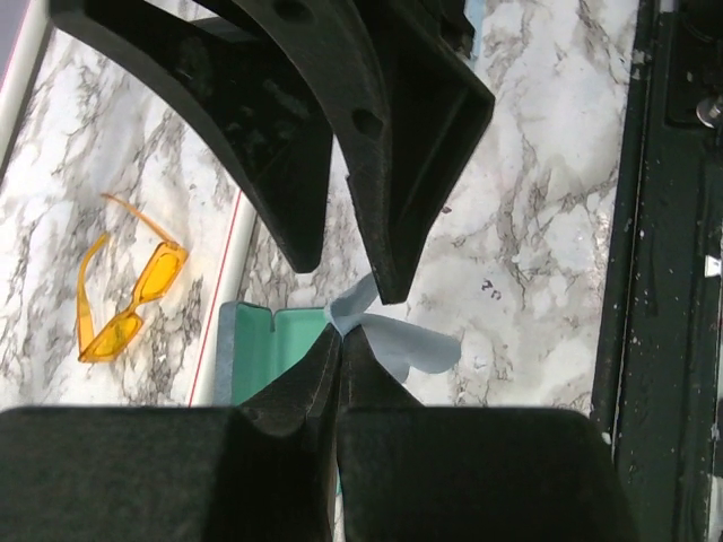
Prompt: Where in the image can you see the open grey-blue case?
Response: [262, 353]

Prompt: Depth estimate for the yellow-orange sunglasses, please. Measure in m.
Response: 0.447 meters

Prompt: In this image, which is closer: the grey-blue cloth or the surface at [336, 228]?
Response: the grey-blue cloth

